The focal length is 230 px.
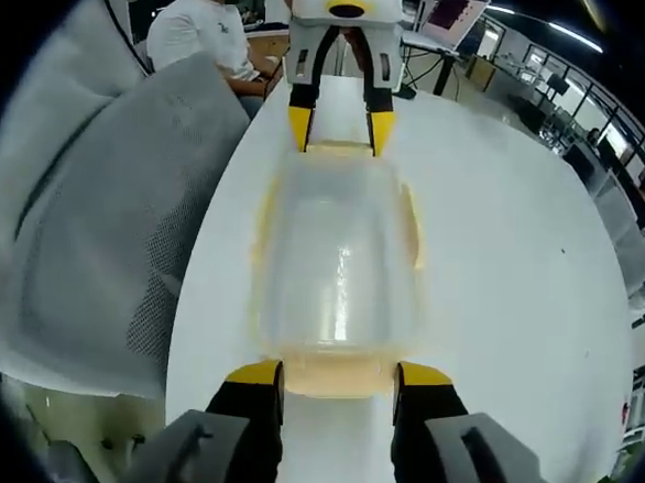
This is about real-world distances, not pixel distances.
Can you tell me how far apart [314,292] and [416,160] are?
0.263 metres

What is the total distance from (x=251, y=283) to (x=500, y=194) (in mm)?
404

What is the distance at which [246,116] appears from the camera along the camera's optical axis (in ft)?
1.182

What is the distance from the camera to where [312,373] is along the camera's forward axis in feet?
0.354

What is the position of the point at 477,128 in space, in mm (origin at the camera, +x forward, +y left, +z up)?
(433, -380, 290)

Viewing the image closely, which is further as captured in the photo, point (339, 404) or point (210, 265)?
point (210, 265)

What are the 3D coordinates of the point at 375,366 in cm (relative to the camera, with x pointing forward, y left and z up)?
(10.7, -2.8, -6.6)

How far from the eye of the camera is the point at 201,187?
281mm

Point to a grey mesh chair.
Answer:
[102, 211]

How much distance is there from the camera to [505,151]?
0.398 meters

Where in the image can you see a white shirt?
[207,35]

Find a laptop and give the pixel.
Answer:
(455, 19)

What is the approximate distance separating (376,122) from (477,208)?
0.700ft

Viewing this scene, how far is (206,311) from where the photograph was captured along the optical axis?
0.194m

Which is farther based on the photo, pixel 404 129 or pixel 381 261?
pixel 404 129

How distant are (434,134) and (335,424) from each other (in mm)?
472

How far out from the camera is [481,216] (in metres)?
0.277

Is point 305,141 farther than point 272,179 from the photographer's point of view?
No

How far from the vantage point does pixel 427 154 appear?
337 millimetres

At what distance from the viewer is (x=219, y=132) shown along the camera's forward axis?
0.307 meters
